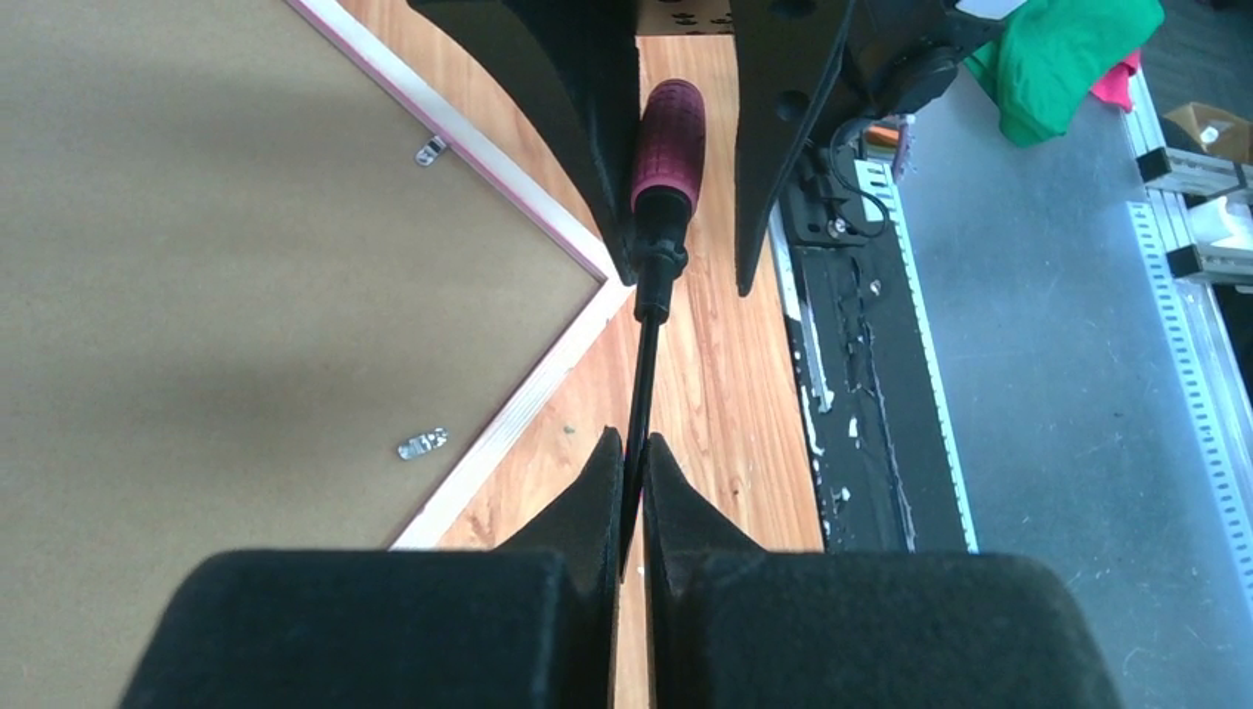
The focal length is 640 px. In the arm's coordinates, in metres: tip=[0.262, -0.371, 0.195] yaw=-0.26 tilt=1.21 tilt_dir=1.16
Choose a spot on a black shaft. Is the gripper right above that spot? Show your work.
Black shaft: at (650, 324)
Spot straight below the gripper: (491, 499)
Error right in the image ≈ 0.002 m
Error up in the image ≈ 0.027 m
Image right, in the arm's axes = (cos(yaw), sin(yaw)) = (cos(-0.26), sin(-0.26)) = (0.966, -0.257)
Image up, in the arm's axes = (-sin(yaw), cos(yaw)) = (0.257, 0.966)
Move = error right * image right + error up * image up = 0.002 * (0.966, -0.257) + 0.027 * (0.257, 0.966) = (0.009, 0.026) m
Target = tip + move = (0.262, -0.371) + (0.009, 0.026) = (0.271, -0.345) m
Distance to move = sqrt(0.009^2 + 0.026^2) = 0.028 m
Lined up (within 0.02 m)? 0.028 >= 0.02, so no
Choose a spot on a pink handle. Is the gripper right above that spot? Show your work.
Pink handle: at (667, 146)
Spot straight below the gripper: (491, 499)
Error right in the image ≈ 0.007 m
Error up in the image ≈ 0.083 m
Image right, in the arm's axes = (cos(yaw), sin(yaw)) = (cos(-0.26), sin(-0.26)) = (0.966, -0.257)
Image up, in the arm's axes = (-sin(yaw), cos(yaw)) = (0.257, 0.966)
Move = error right * image right + error up * image up = 0.007 * (0.966, -0.257) + 0.083 * (0.257, 0.966) = (0.028, 0.078) m
Target = tip + move = (0.262, -0.371) + (0.028, 0.078) = (0.290, -0.293) m
Distance to move = sqrt(0.028^2 + 0.078^2) = 0.083 m
Lined up (within 0.02 m)? 0.083 >= 0.02, so no
